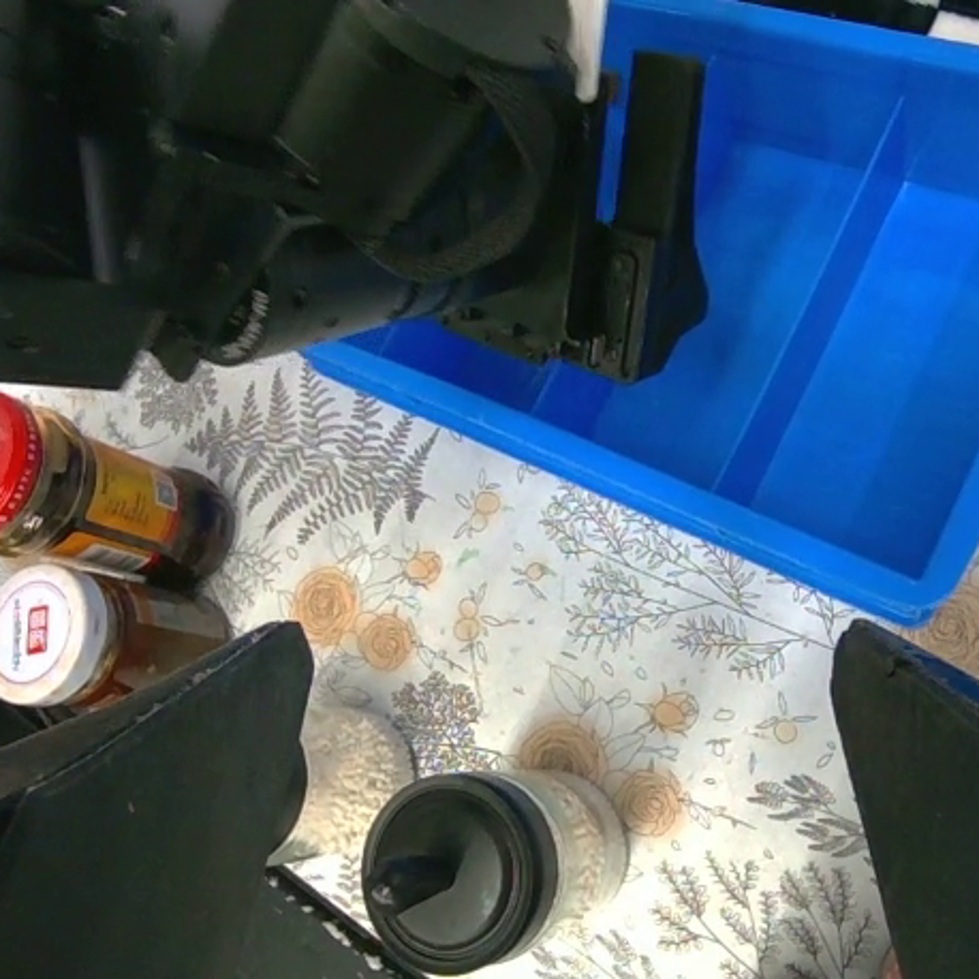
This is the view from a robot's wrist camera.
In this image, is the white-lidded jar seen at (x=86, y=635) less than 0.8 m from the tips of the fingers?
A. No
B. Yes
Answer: B
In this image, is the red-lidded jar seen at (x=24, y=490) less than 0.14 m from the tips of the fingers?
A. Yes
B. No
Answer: B
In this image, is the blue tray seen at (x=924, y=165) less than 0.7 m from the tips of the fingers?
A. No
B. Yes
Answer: B
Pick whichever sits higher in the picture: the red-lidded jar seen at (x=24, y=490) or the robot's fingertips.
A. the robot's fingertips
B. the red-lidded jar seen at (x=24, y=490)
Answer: B
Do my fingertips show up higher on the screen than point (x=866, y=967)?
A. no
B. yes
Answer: B
